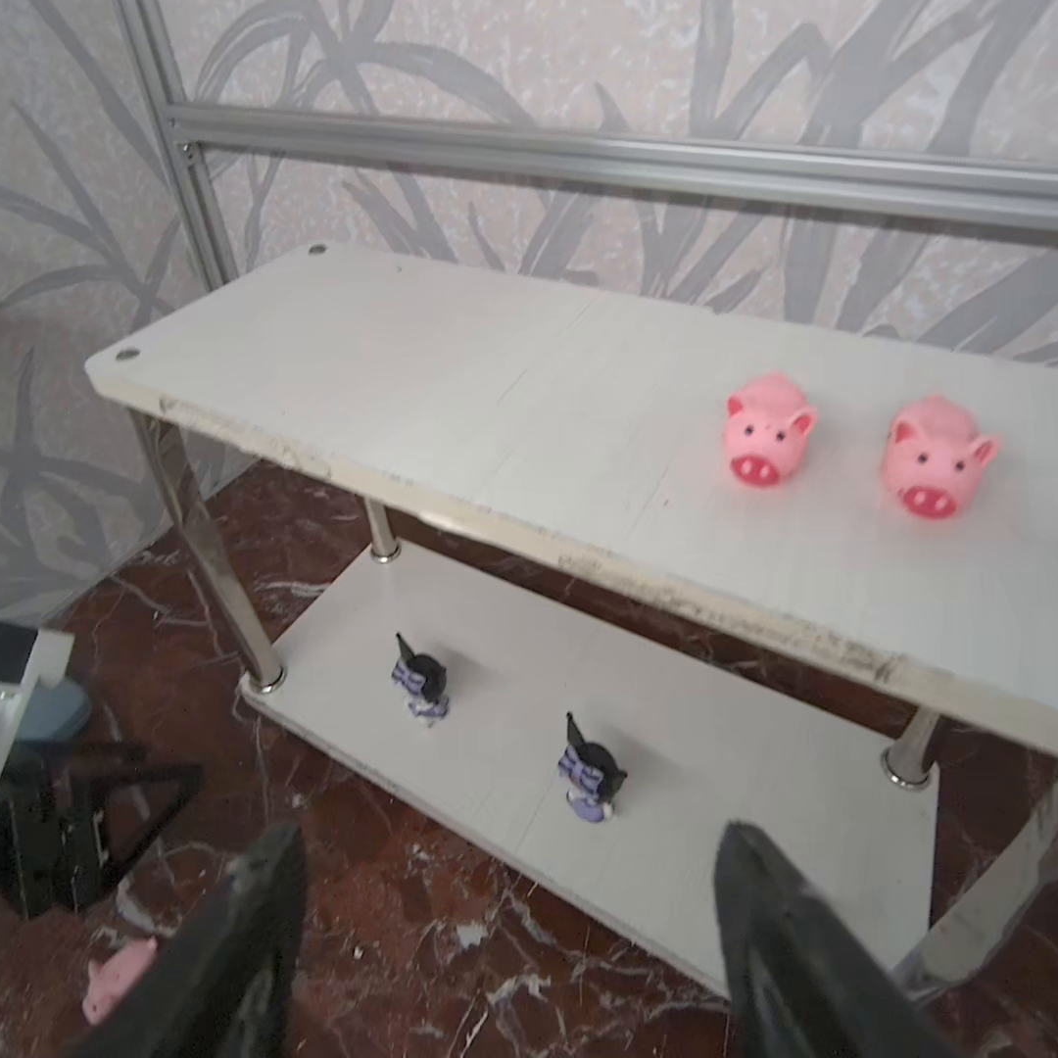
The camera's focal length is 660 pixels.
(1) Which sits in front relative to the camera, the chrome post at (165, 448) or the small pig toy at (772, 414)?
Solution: The small pig toy
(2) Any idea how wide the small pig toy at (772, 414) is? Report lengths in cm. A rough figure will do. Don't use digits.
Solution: Four centimetres
